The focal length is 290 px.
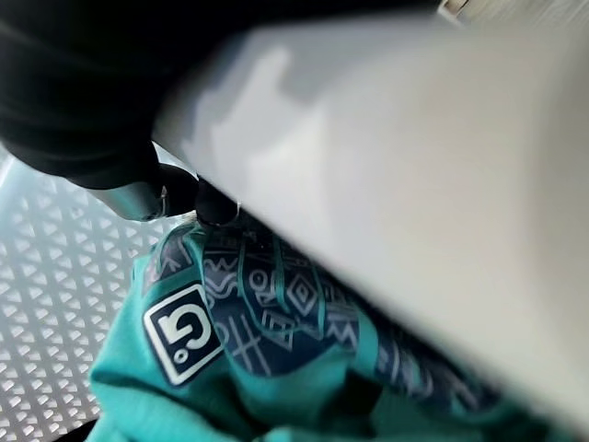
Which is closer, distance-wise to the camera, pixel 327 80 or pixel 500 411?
pixel 327 80

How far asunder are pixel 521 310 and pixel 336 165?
4.5 centimetres

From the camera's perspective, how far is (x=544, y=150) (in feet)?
0.154

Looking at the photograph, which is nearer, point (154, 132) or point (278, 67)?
point (278, 67)

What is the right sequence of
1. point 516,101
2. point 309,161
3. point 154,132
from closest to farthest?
point 516,101 < point 309,161 < point 154,132

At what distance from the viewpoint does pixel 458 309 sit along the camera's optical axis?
6.1 cm

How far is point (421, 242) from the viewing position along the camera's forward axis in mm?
61

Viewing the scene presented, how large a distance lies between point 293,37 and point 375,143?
2.9cm

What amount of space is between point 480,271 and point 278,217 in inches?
1.89

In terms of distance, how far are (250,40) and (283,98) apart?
16mm

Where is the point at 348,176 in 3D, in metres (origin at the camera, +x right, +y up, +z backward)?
(0.015, 0.013, -0.064)

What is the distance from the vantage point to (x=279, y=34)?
0.064 meters

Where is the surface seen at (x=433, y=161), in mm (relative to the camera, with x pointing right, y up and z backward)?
(29, 14, -55)

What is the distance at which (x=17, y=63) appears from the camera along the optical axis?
5.5 cm

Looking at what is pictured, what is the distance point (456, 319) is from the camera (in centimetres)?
6.2

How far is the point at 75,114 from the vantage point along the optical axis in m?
0.068

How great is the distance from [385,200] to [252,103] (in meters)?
0.039

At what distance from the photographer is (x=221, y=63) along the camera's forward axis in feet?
0.232

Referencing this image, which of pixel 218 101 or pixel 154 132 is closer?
pixel 218 101

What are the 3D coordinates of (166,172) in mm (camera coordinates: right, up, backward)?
(-44, 24, -112)

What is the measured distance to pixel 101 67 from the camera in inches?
2.33

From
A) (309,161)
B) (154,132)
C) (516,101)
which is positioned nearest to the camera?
(516,101)

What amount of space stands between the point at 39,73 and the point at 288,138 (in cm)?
5.2
